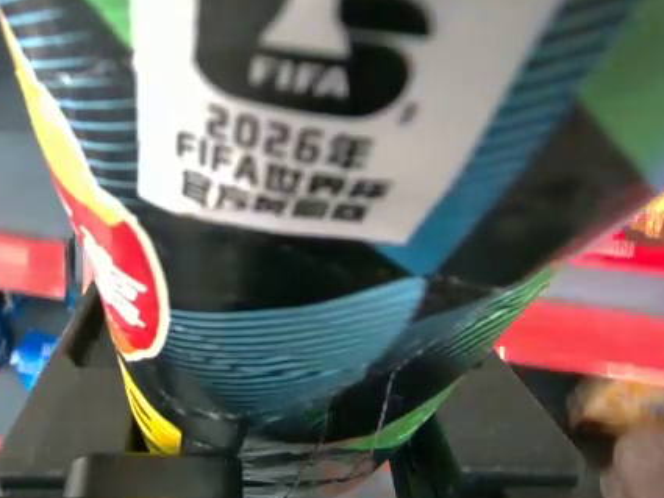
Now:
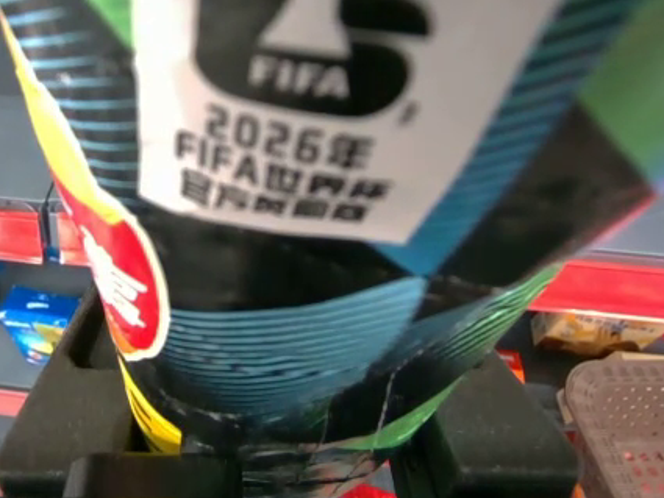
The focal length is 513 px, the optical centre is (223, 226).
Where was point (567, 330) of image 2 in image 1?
[607, 409]
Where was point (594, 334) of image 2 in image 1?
[636, 416]
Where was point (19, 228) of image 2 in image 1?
[45, 259]
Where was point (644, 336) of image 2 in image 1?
out of view
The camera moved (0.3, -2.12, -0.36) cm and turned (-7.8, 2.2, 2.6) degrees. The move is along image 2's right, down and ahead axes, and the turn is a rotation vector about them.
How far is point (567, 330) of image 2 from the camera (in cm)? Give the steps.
Match in image 1: (607, 409)
Lens distortion: small
With the camera's turn undone = (607, 409) rotated by (7.8, -2.2, -2.6) degrees = (570, 314)
Shift in y = 314 - 330 = -16 px
Pixels from centre = 314 - 226 = 88 px
Depth = (focal length * move down - pixels from centre * move ahead) / shift = (513 * (-2.12) - 88 * (-0.36)) / (-16) = (-1087.56 - (-31.68)) / (-16) = -1055.88 / (-16) = 66.0 cm
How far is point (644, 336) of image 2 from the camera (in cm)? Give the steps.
Match in image 1: out of view, so can't triangulate
Estimated depth ≈ 62.1 cm
